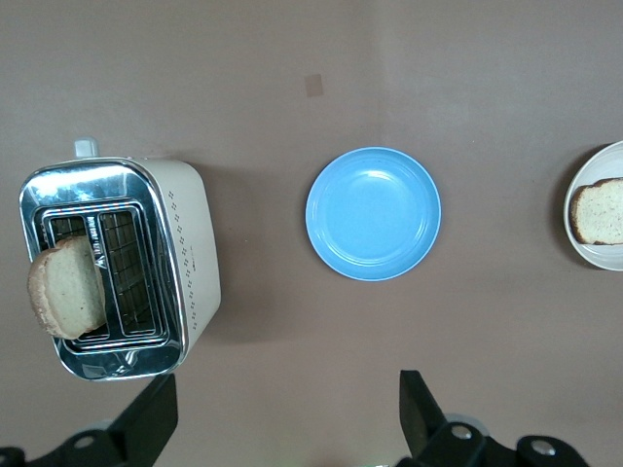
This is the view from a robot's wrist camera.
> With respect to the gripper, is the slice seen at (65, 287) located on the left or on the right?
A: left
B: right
A
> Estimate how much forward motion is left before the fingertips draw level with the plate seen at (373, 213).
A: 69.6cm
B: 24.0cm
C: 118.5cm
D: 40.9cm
D
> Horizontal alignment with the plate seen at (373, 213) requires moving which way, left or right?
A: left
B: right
B
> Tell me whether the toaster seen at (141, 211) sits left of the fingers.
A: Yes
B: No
A
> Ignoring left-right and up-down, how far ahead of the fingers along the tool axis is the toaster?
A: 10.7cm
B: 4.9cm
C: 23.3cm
C
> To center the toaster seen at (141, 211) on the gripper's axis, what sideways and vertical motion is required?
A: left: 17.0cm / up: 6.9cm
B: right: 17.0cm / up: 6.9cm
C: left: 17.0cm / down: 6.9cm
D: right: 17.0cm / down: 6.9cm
A
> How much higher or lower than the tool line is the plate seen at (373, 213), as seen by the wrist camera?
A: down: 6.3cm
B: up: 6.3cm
B
